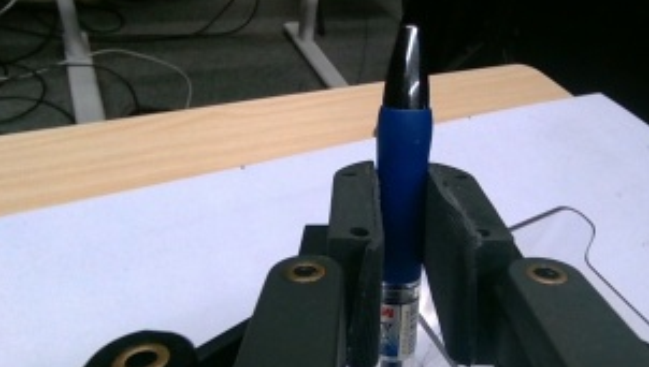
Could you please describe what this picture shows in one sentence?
A dark robotic gripper holds a blue and black pen upright above a wooden table partly covered by a white sheet, with cables on the floor in the background.

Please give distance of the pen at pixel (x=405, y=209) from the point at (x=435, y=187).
0.009 m

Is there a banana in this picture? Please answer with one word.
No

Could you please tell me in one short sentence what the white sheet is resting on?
The white sheet is on the wooden table.

